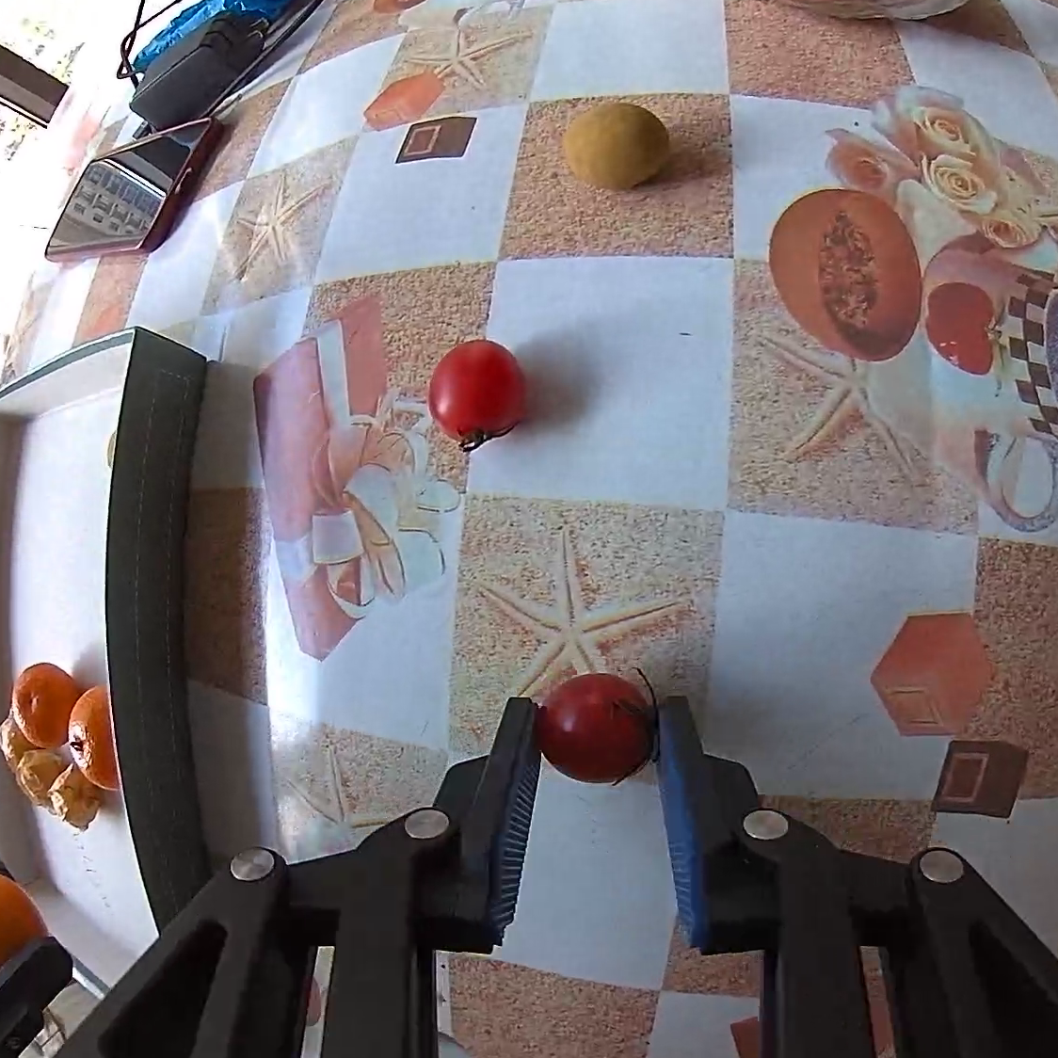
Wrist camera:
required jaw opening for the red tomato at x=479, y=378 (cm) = 2.2
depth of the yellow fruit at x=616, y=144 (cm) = 11.1
